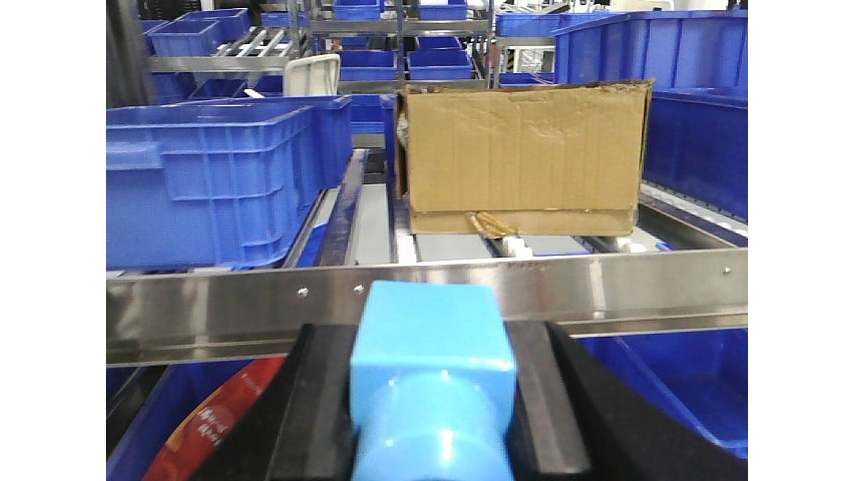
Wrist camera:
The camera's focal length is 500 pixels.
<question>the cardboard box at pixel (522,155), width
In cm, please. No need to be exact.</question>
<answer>19 centimeters.</answer>
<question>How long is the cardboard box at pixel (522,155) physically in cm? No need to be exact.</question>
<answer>32 centimeters.</answer>
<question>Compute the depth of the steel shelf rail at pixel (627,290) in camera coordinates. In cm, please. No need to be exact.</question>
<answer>56 centimeters.</answer>
